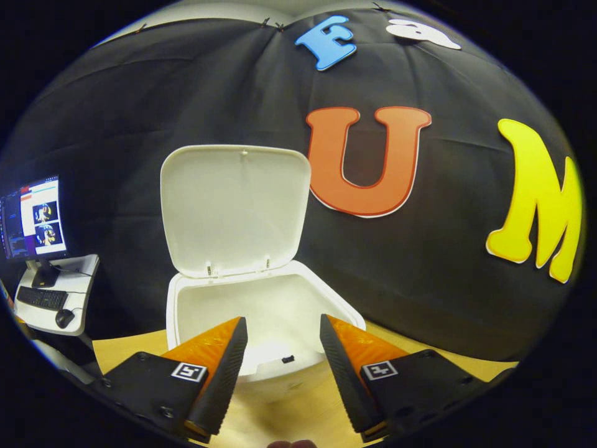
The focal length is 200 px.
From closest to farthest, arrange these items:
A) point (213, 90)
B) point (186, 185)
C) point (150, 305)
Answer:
point (186, 185) → point (213, 90) → point (150, 305)

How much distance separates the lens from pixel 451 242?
30.3 cm

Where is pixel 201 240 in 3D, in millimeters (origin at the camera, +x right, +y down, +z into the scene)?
(-129, 25, 244)

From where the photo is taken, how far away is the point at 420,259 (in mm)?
355

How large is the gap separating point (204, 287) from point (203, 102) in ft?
2.223

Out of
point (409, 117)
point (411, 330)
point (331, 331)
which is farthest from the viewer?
point (411, 330)

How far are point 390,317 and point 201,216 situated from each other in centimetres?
50.6

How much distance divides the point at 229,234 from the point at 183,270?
0.302ft

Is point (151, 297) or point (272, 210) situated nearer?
point (272, 210)

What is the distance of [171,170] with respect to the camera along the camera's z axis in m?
0.187

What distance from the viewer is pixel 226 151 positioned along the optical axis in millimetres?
214

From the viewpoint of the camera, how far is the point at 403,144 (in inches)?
13.70

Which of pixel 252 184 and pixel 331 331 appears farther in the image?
pixel 252 184

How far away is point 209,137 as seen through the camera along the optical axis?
22.90 inches

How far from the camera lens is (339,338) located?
0.103 meters

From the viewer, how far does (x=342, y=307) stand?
0.227 metres

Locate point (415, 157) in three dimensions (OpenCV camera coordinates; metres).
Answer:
(0.242, -0.155, 0.336)

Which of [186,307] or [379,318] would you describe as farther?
[379,318]

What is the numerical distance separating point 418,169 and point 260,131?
545mm

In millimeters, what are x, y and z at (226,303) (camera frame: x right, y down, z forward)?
(-121, 153, 298)

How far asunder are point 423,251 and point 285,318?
332 mm

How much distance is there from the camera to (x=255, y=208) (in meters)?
0.266

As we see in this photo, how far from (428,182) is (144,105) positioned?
939 mm
